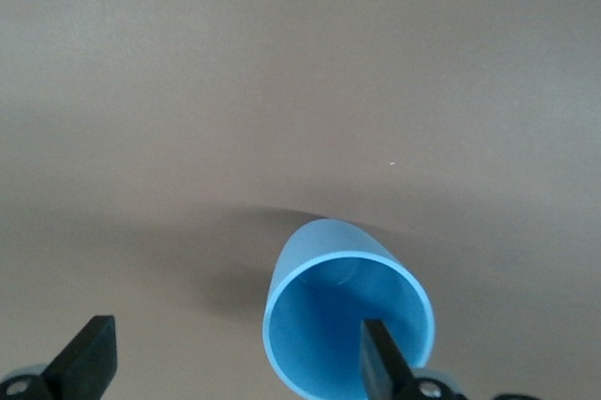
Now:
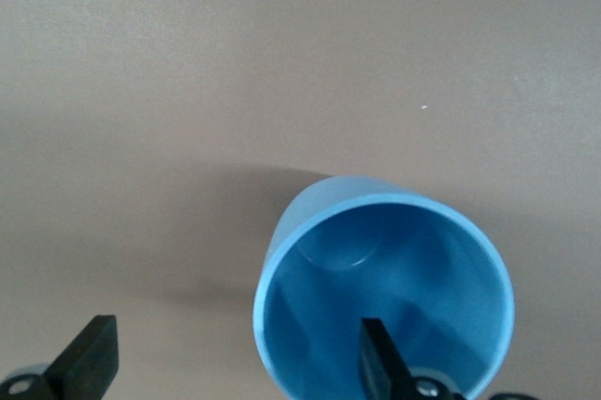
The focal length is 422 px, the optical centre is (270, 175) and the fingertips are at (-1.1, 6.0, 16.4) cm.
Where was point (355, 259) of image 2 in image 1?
[340, 278]
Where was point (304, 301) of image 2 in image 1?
[300, 313]
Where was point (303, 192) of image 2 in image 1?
[300, 230]
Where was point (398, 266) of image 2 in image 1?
[372, 283]
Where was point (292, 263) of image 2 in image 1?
[292, 286]
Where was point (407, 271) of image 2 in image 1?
[379, 285]
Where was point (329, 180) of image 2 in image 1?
[321, 223]
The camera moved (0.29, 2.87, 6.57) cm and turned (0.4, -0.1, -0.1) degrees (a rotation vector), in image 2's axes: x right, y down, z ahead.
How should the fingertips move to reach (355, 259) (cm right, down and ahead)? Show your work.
Match in image 1: (340, 278)
Lens distortion: small
Corrected for the turn = (340, 278) rotated by (-0.4, 0.1, 0.1) degrees = (341, 281)
Disparity in y = 281 − 259 = 22 px
Pixels from centre = 281 − 175 = 106 px
Depth = (focal length × move down − pixels from centre × move ahead) / disparity = (422 × 2.87 − 106 × 6.57) / 22 = (1211.14 − 696.42) / 22 = 514.72 / 22 = 23.4 cm
Right of the camera = (x − centre x) × depth / focal length = (355 − 270) × 23.4 / 422 = 4.7 cm
Down from the camera = (y − centre y) × depth / focal length = (259 − 175) × 23.4 / 422 = 4.7 cm
Offset = (right, down, depth) − fingertips = (4.7, 4.7, 23.4) − (-1.1, 6.0, 16.4) = (5.8, -1.3, 7.0) cm
Is that point where the fingertips would close? no
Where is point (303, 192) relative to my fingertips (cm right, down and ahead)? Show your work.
Match in image 1: (300, 230)
Lens distortion: small
Corrected for the turn = (300, 230) rotated by (-0.4, 0.1, 0.1) degrees = (301, 233)
Disparity in y = 233 − 192 = 41 px
Pixels from centre = 233 − 175 = 58 px
Depth = (focal length × move down − pixels from centre × move ahead) / disparity = (422 × 2.87 − 58 × 6.57) / 41 = (1211.14 − 381.06) / 41 = 830.08 / 41 = 20.2 cm
Right of the camera = (x − centre x) × depth / focal length = (303 − 270) × 20.2 / 422 = 1.6 cm
Down from the camera = (y − centre y) × depth / focal length = (192 − 175) × 20.2 / 422 = 0.8 cm
Offset = (right, down, depth) − fingertips = (1.6, 0.8, 20.2) − (-1.1, 6.0, 16.4) = (2.7, -5.2, 3.8) cm
Is that point where the fingertips would close? no
